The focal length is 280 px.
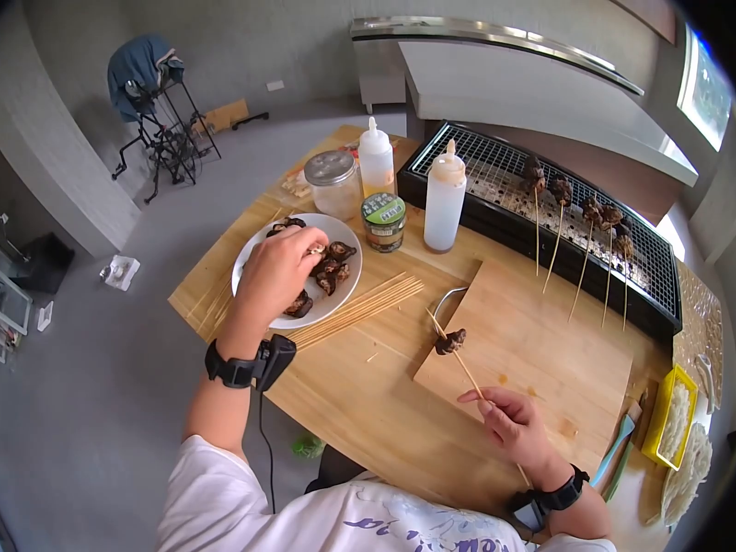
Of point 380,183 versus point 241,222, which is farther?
point 241,222

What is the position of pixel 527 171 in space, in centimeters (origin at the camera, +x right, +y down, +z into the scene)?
(27.4, -17.6, 40.0)

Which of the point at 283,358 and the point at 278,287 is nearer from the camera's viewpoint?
the point at 278,287

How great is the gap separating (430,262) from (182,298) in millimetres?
425

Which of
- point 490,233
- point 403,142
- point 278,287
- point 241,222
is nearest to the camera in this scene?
point 278,287

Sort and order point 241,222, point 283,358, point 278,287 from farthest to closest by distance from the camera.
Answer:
1. point 241,222
2. point 283,358
3. point 278,287

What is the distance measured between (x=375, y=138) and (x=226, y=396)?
14.38 inches

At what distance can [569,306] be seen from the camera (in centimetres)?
34.5

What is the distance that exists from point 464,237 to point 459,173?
165 mm

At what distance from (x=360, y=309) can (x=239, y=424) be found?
221 mm

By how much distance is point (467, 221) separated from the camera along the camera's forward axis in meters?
0.471

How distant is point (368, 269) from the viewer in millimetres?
423

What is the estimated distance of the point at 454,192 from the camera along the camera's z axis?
1.104 feet

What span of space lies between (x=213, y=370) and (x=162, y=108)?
250.9 centimetres

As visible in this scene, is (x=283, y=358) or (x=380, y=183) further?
(x=380, y=183)

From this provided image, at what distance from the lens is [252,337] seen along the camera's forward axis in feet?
0.793

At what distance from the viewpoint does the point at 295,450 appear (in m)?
0.721

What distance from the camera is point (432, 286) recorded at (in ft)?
1.317

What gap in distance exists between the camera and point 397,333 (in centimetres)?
36.8

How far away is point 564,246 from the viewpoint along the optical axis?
0.364 metres

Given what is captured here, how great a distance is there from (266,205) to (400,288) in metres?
0.314

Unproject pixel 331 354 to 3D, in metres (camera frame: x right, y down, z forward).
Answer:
(-0.047, 0.103, 0.358)

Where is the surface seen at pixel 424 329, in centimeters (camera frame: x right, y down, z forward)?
(7.6, 7.1, 36.6)
